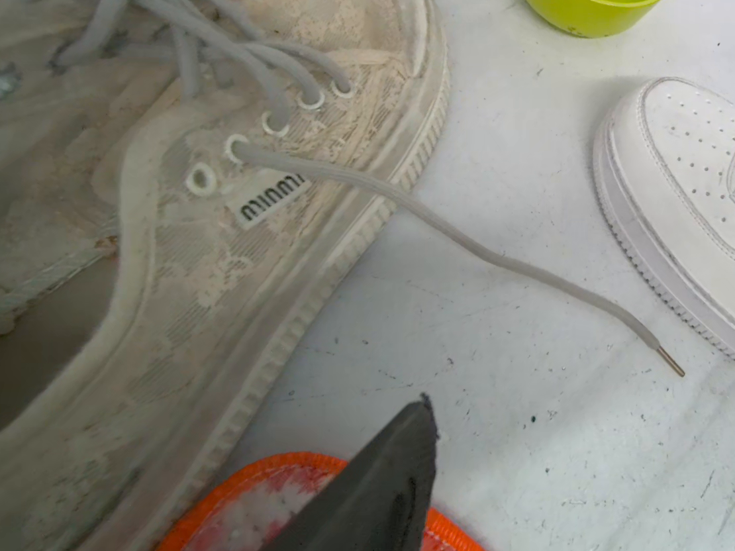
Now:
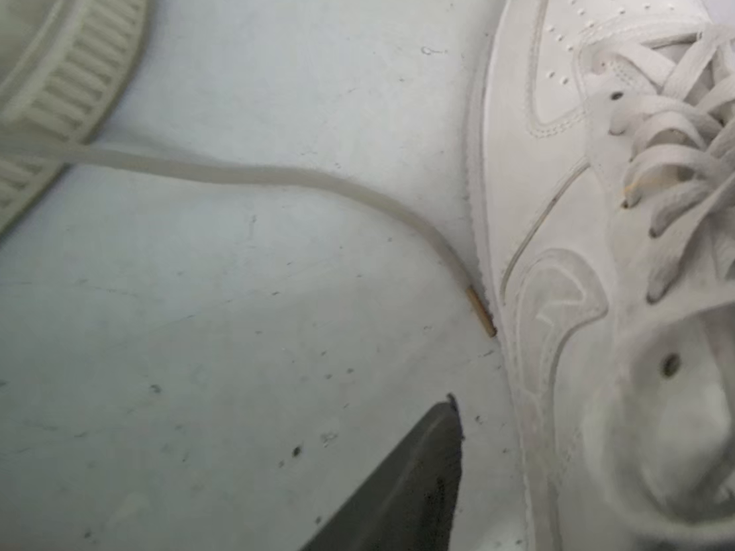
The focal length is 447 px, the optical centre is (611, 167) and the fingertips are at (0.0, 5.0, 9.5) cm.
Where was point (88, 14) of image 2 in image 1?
[437, 109]
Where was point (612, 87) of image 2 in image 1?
out of view
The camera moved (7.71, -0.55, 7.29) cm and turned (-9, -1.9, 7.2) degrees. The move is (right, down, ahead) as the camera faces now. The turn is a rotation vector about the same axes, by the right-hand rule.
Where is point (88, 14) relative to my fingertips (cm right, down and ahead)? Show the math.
Match in image 1: (437, 109)
Lens distortion: small
With the camera's turn undone = (437, 109) rotated by (9, 1.9, -7.2) degrees = (439, 59)
Shift in x = 439 - 88 = 351 px
Pixels from centre = 439 - 611 = -172 px
Depth = (focal length * move right - pixels from centre * move ahead) / shift = (447 * 7.71 - (-172) * 7.29) / 351 = (3446.37 - (-1253.88)) / 351 = 4700.25 / 351 = 13.4 cm
Right of the camera ~ -15.8 cm
Down from the camera ~ -4.3 cm
Offset = (right, down, depth) - fingertips = (-15.8, -4.3, 13.4) - (0.0, 5.0, 9.5) = (-15.8, -9.3, 3.9) cm
Is that point where the fingertips would close? no
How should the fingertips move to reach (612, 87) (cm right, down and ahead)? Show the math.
Match in image 1: out of view, so can't triangulate
Estimated depth ~ 14.3 cm
Right of the camera ~ 0.0 cm
Down from the camera ~ -2.4 cm
Offset = (right, down, depth) - fingertips = (0.0, -2.4, 14.3) - (0.0, 5.0, 9.5) = (0.0, -7.4, 4.8) cm
Is that point where the fingertips would close? no
